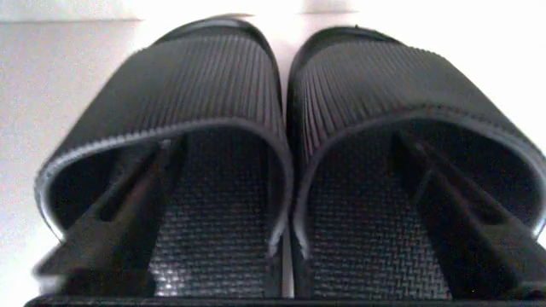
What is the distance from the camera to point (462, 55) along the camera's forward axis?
0.644 feet

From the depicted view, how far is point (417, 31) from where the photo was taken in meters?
0.21

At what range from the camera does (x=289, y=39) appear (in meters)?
0.20

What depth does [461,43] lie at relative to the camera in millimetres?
201
